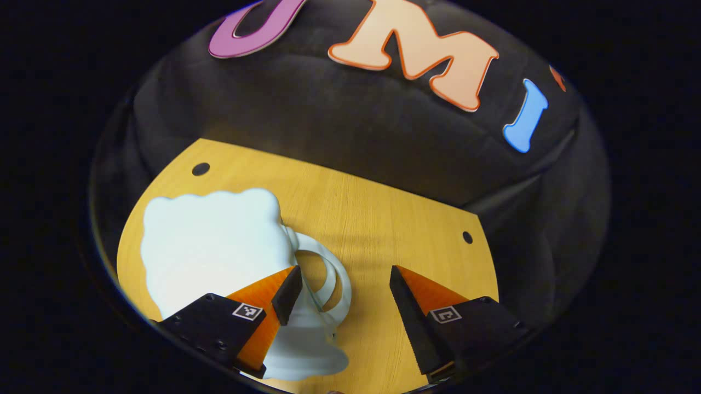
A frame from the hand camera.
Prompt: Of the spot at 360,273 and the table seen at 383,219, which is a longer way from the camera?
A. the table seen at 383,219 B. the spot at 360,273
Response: A

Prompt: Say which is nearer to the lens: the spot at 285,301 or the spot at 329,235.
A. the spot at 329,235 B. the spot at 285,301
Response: B

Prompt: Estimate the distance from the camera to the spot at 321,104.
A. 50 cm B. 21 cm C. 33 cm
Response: C

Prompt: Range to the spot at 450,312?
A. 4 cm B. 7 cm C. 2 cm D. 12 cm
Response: B

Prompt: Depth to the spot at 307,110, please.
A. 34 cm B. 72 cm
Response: A

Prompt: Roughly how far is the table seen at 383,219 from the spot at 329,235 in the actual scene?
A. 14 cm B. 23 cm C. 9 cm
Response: A

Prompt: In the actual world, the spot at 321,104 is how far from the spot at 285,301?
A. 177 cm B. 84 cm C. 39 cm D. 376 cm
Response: C

